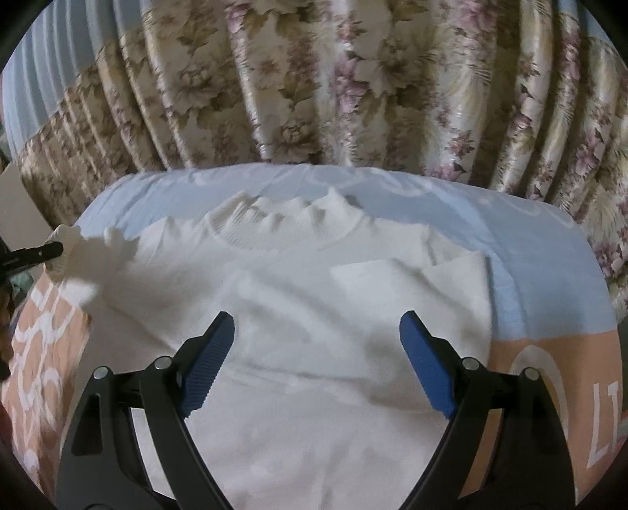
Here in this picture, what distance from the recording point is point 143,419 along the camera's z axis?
0.132 metres

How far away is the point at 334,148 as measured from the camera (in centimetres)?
52.9

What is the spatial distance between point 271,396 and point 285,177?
0.286 meters

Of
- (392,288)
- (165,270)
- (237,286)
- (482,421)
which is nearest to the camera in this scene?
(482,421)

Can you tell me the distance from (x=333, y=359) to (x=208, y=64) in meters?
0.653

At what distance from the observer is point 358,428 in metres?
0.132

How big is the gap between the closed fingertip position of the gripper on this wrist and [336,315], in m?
0.058

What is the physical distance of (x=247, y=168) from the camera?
37.5cm

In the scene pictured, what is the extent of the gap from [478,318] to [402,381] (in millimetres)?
80

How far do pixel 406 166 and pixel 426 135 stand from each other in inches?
3.95

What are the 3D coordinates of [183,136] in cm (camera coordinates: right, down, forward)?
(-33.0, -28.8, 49.5)

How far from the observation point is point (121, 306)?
20.4 centimetres

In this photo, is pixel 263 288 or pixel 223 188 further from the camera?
pixel 223 188

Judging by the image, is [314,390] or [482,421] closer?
[482,421]

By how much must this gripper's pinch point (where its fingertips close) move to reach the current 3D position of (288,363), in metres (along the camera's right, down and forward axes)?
(-0.020, 0.045, 0.033)

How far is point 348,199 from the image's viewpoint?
0.975 feet

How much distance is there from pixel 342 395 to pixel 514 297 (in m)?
0.194

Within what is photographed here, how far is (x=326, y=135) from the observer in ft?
1.780

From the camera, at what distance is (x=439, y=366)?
0.069m

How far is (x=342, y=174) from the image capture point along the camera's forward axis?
33.4 cm

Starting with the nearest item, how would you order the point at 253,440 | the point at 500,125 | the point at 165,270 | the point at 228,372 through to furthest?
1. the point at 253,440
2. the point at 228,372
3. the point at 165,270
4. the point at 500,125

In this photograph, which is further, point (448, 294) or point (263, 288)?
point (263, 288)

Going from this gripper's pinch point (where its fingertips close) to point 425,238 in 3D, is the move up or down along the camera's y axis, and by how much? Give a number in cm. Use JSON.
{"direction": "up", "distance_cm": 4.9}

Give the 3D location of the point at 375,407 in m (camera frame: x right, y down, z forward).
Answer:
(0.043, 0.110, 0.140)

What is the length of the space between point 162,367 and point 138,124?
765 mm

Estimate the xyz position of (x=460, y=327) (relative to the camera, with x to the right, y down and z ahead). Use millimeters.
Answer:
(115, 60, 158)

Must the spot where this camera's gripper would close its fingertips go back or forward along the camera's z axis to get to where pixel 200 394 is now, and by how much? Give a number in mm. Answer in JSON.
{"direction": "back", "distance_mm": 59}
